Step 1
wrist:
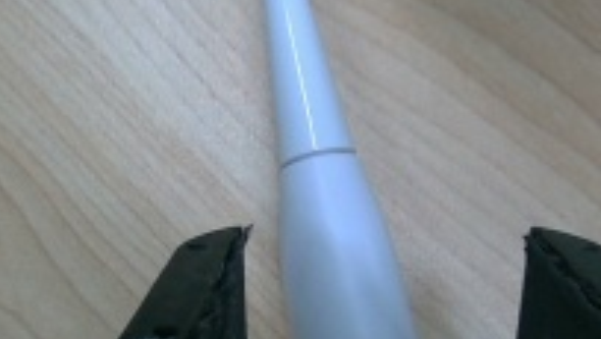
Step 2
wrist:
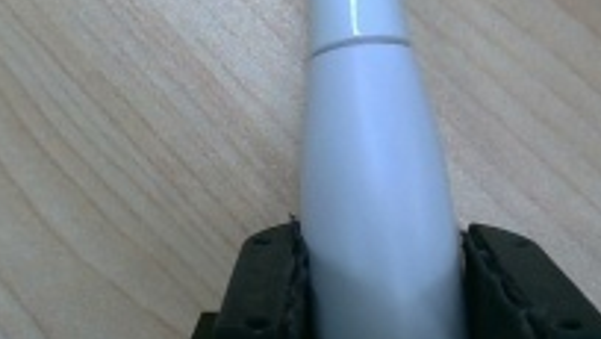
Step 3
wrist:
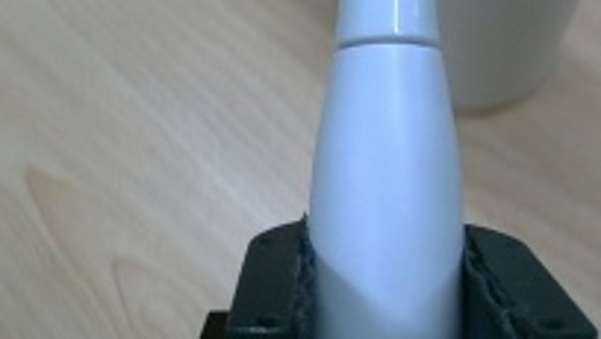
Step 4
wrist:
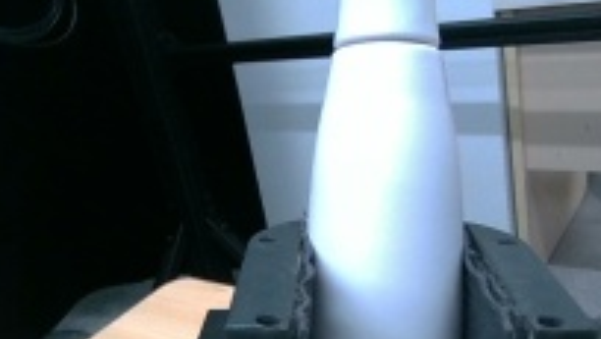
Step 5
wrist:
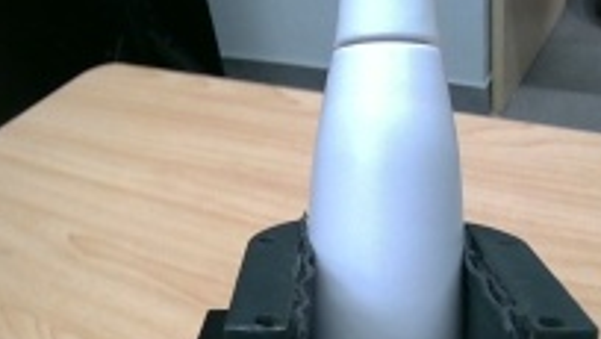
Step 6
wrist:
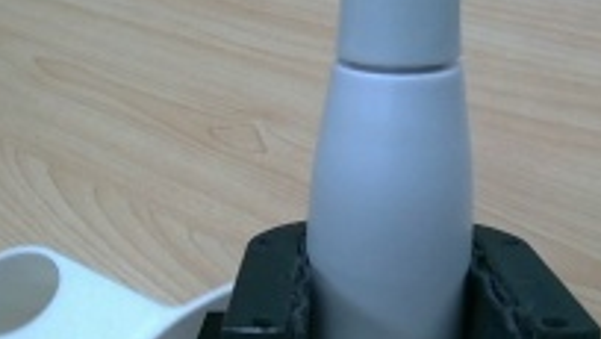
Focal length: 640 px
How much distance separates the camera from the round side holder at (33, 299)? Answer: About 13 cm
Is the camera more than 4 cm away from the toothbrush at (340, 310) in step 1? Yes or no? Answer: Yes
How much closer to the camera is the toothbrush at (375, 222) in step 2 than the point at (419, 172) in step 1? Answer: 6 cm
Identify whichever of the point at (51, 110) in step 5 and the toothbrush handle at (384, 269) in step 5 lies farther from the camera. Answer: The point at (51, 110) in step 5
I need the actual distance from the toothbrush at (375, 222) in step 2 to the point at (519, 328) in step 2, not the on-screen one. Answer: About 2 cm
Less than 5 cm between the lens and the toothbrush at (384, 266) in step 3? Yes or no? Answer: No
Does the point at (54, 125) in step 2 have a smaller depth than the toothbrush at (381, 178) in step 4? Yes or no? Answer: No
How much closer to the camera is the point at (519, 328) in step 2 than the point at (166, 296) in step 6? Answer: 16 cm
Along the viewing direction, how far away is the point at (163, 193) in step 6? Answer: About 27 cm
